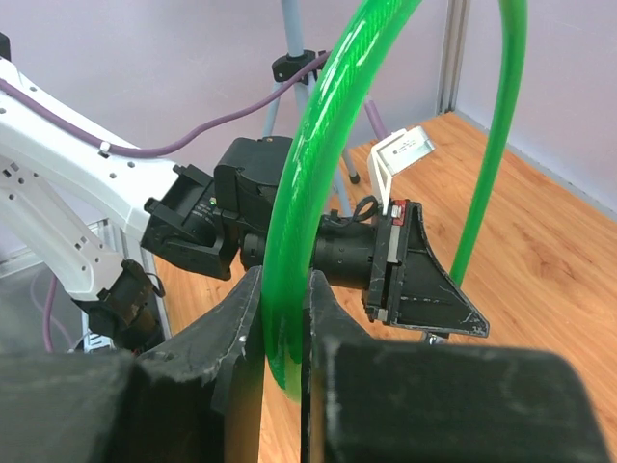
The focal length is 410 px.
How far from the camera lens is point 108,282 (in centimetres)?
48.9

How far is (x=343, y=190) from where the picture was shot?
58.7 cm

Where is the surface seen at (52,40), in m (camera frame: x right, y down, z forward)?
(-0.376, -0.281, 0.590)

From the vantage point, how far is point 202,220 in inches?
13.02

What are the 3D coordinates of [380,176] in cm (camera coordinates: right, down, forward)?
(5.6, -4.3, 32.4)

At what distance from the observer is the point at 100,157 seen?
325 mm

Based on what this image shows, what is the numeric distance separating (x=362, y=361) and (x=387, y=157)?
0.999 ft

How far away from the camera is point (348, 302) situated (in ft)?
2.026

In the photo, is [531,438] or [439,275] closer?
[531,438]

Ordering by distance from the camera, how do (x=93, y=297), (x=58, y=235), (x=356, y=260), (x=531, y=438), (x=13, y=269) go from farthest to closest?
(x=13, y=269) → (x=93, y=297) → (x=58, y=235) → (x=356, y=260) → (x=531, y=438)

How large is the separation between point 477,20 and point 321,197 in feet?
2.875

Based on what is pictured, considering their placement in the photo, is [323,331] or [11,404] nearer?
[11,404]

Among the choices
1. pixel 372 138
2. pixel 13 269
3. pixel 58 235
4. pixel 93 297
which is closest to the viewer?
pixel 58 235

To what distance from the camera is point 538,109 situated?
75.3 centimetres

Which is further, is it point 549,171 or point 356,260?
point 549,171

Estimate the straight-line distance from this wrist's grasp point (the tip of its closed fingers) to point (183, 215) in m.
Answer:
0.204

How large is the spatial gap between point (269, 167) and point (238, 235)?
0.073 metres

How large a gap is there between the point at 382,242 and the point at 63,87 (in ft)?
1.949

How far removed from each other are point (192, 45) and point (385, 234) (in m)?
0.540

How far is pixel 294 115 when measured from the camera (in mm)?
833

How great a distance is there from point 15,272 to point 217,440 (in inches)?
33.66

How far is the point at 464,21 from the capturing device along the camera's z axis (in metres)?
0.833

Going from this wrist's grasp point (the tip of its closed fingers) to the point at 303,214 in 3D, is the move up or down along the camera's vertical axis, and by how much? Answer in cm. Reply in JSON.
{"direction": "up", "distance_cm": 2.1}

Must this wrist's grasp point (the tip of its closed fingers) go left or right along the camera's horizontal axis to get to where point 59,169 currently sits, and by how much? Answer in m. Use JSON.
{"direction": "left", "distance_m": 0.190}

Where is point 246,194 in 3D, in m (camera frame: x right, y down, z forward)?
(-0.043, -0.026, 0.288)

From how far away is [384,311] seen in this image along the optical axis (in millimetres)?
314

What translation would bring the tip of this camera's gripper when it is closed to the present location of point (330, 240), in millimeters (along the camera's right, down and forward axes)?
(27, -10, 179)
